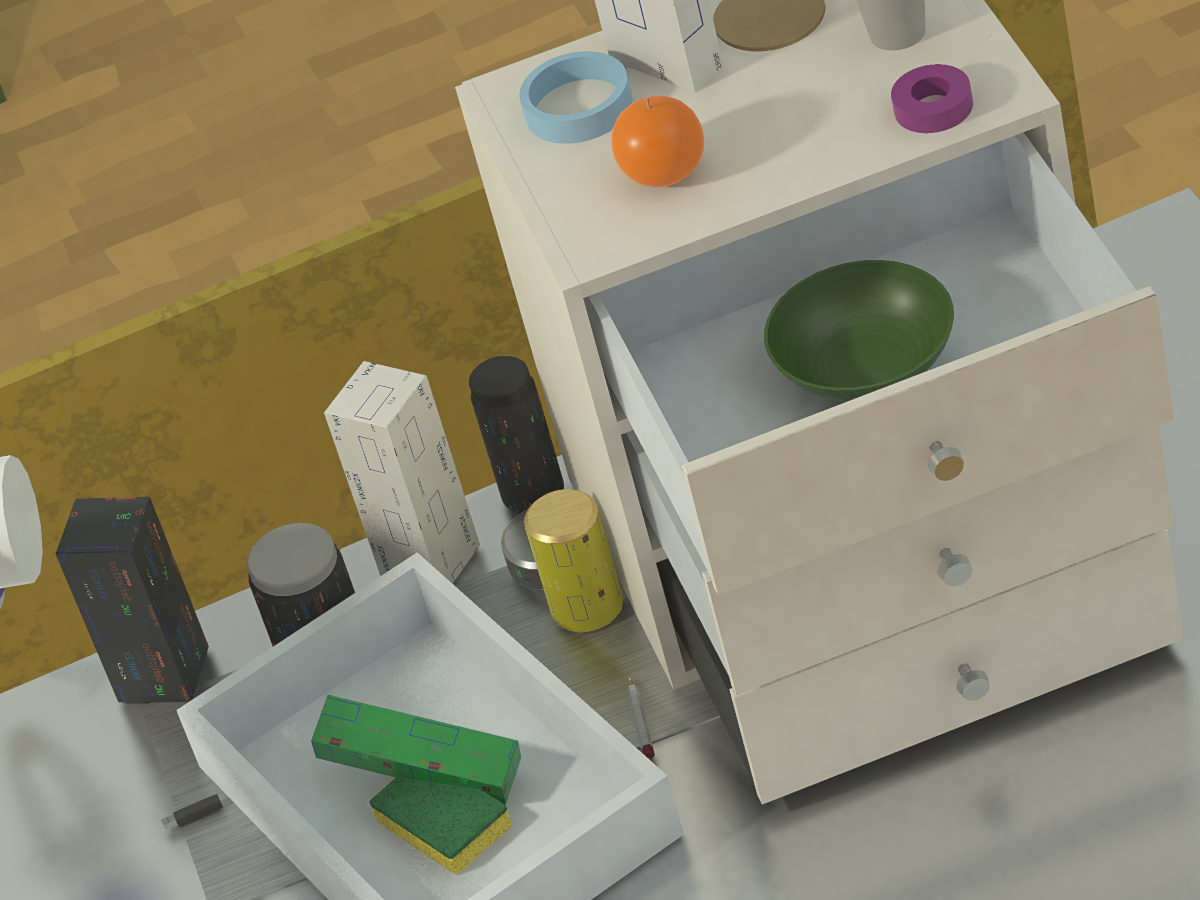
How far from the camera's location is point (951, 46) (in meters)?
3.185

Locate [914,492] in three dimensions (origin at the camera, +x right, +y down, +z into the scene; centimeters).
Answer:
(24.3, 3.3, 299.2)

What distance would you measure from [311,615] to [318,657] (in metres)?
0.039

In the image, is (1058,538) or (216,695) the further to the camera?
(216,695)

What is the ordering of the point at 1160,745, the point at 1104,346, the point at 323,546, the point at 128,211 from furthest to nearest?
the point at 128,211 > the point at 323,546 > the point at 1160,745 > the point at 1104,346

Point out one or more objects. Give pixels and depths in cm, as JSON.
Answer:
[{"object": "can", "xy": [574, 560], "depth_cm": 338.2}, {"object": "box", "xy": [414, 747], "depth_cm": 330.2}]

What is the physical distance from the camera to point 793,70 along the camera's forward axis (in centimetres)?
320.5

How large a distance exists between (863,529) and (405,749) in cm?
51.6

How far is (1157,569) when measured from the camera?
321.2cm

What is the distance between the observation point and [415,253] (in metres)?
3.784

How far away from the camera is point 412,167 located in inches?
205.21

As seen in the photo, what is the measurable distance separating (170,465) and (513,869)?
824 mm

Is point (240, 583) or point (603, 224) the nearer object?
point (603, 224)

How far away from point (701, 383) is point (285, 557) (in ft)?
1.558

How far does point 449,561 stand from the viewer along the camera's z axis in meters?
3.513

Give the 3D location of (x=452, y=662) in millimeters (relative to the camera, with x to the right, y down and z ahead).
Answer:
(-132, 189, 3450)

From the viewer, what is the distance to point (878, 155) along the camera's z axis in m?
3.103

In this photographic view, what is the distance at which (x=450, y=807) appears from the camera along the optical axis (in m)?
3.287
